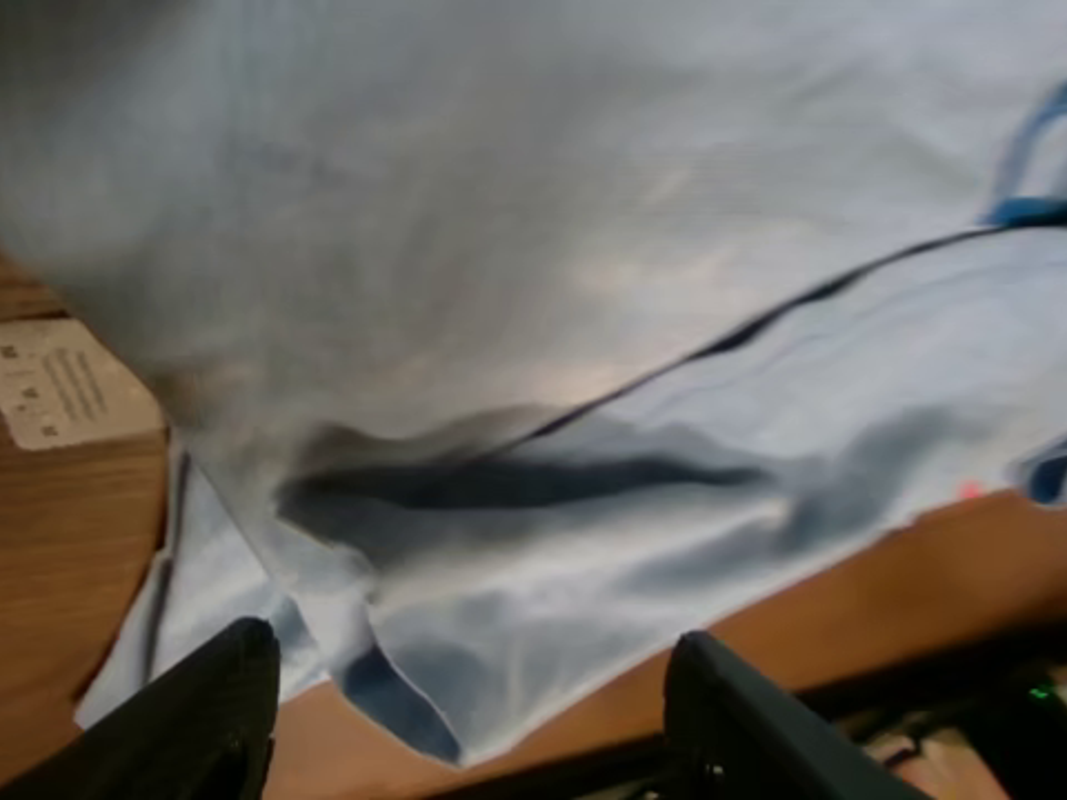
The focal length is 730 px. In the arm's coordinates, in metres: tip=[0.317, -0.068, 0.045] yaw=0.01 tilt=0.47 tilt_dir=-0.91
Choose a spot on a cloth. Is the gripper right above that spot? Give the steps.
Cloth: at (399, 214)
Where the gripper would land: (388, 384)
Offset right in the picture ≈ 0.005 m
Offset up in the picture ≈ 0.033 m
Picture right, in the arm's axes = (cos(yaw), sin(yaw)) = (cos(0.01), sin(0.01)) = (1.000, 0.010)
Picture up, in the arm's axes = (-sin(yaw), cos(yaw)) = (-0.010, 1.000)
Move = offset right × picture right + offset up × picture up = 0.005 × (1.000, 0.010) + 0.033 × (-0.010, 1.000) = (0.005, 0.033) m
Target = tip + move = (0.317, -0.068) + (0.005, 0.033) = (0.322, -0.035) m
Length of the move = √(0.005² + 0.033²) = 0.033 m
Lined up (within 0.02 m)? 0.033 ≥ 0.02, so no
